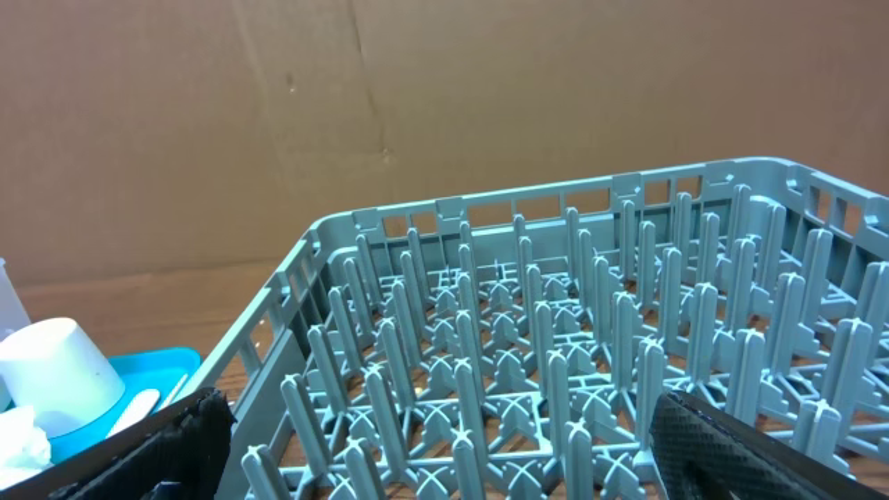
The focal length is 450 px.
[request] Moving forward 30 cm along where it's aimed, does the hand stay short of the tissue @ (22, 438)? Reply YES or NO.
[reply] NO.
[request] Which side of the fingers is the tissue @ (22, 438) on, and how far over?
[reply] 31.1 cm to the left.
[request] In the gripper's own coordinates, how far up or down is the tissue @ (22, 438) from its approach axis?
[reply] 19.5 cm down.
